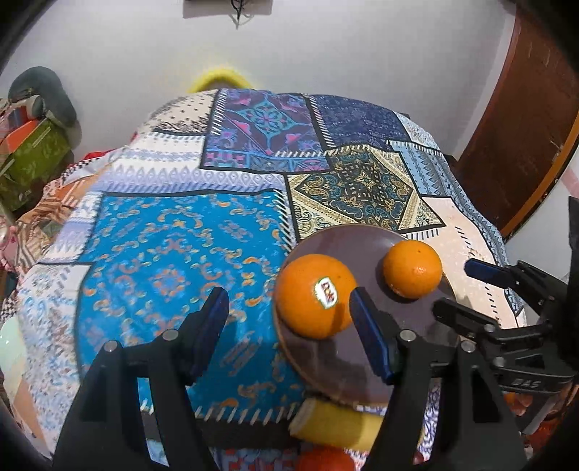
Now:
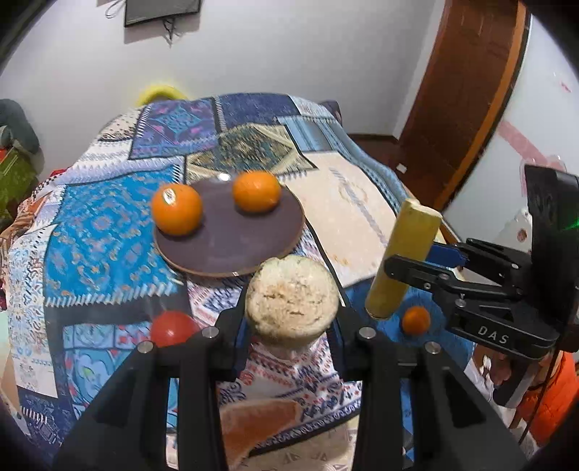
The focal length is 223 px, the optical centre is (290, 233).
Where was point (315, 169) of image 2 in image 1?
[443, 225]
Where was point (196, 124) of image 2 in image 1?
[291, 129]
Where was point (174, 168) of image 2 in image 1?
[276, 196]
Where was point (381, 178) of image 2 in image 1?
[492, 240]
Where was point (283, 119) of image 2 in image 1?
[396, 145]
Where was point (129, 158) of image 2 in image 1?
[201, 165]
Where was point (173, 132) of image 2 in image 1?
[264, 135]
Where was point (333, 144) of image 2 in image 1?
[446, 186]
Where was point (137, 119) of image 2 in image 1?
[210, 107]
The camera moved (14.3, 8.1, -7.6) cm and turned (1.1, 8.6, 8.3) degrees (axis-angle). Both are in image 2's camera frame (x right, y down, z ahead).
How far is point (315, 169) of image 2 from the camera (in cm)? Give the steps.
Match in image 1: (443, 225)
Lens distortion: too large to triangulate
Estimated depth ≈ 39.4 cm
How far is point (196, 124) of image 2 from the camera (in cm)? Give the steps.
Match in image 1: (291, 129)
Lens distortion: too large to triangulate
Estimated depth ≈ 45.3 cm
